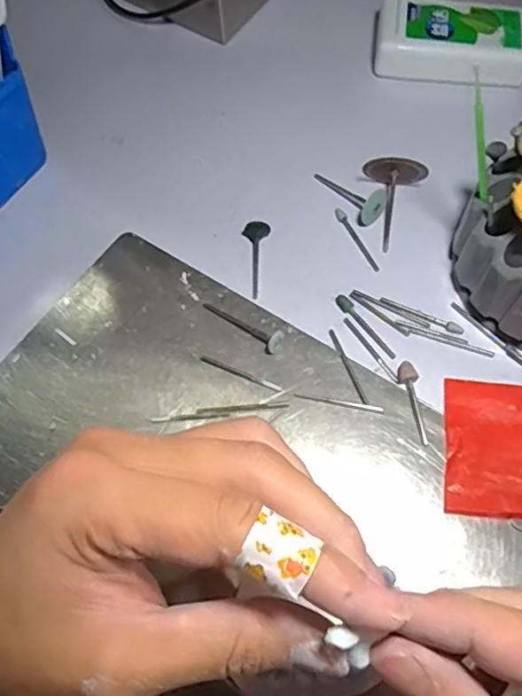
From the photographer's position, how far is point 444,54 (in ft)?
1.157

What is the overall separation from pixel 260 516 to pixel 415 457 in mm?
141

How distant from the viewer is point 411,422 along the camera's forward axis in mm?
275

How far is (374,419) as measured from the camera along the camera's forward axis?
27.6 cm

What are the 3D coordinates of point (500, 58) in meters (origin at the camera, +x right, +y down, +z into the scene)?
(0.143, -0.171, 0.350)

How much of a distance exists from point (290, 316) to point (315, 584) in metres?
0.179

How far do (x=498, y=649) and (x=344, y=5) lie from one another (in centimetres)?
41.5

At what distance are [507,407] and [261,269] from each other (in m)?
0.143

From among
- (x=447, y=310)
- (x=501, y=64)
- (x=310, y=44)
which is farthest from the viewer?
(x=310, y=44)

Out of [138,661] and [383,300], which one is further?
[383,300]

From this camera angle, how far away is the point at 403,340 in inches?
11.64

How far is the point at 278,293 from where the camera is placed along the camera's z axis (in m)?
0.310

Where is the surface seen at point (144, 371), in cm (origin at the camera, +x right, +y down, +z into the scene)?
(-5.8, 1.2, 29.2)

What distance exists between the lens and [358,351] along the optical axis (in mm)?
292

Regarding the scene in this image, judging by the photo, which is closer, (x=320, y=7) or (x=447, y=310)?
(x=447, y=310)

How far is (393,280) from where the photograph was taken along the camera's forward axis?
0.310m

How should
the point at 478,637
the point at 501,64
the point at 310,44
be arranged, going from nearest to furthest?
the point at 478,637
the point at 501,64
the point at 310,44

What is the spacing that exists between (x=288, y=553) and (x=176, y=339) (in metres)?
0.174

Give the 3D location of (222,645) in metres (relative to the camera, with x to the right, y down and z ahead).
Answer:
(-0.010, 0.080, 0.153)

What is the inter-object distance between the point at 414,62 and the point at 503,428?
0.747 feet

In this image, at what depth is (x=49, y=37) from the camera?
1.297ft

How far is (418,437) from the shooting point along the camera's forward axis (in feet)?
0.894

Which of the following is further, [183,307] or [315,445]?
[183,307]
